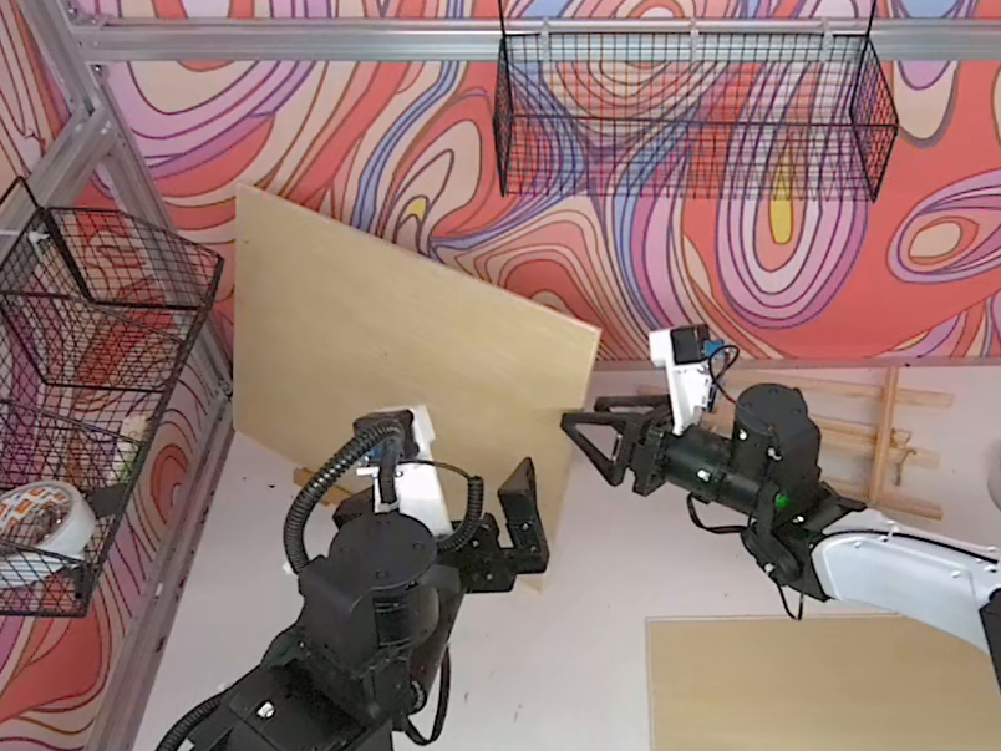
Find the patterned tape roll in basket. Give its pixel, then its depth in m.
(57, 518), 0.726 m
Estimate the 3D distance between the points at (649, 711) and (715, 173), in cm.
60.6
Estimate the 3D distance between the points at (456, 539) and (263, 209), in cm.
55.8
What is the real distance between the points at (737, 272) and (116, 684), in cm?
86.3
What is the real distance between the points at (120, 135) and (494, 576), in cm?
70.5
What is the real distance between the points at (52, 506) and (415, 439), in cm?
36.6
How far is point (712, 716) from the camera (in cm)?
91.8
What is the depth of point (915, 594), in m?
0.617
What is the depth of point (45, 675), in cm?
86.4
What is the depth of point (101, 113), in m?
0.937
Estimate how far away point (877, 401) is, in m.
1.159
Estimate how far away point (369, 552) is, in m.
0.492
